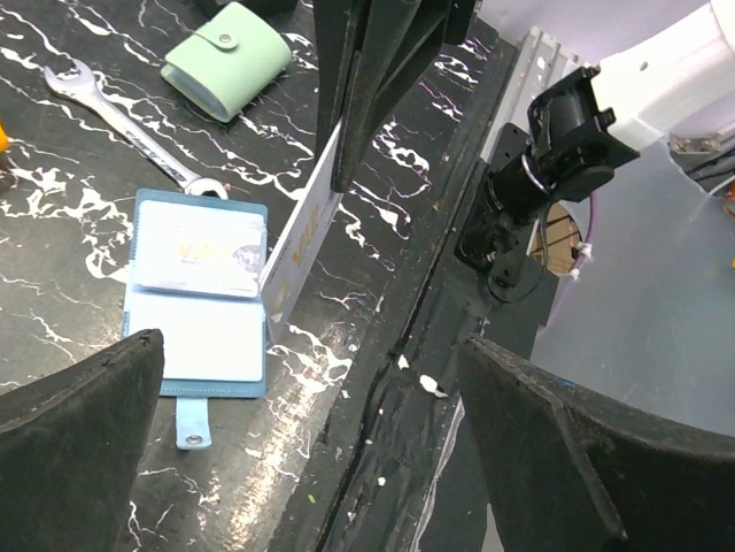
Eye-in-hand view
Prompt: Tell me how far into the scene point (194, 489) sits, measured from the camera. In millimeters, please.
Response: 321

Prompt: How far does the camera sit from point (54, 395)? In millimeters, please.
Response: 86

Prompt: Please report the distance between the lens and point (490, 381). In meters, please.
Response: 0.124

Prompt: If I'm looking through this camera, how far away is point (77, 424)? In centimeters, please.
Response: 8.9

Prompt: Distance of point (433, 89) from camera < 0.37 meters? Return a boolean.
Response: False

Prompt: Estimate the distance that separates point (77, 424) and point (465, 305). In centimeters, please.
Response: 41.5

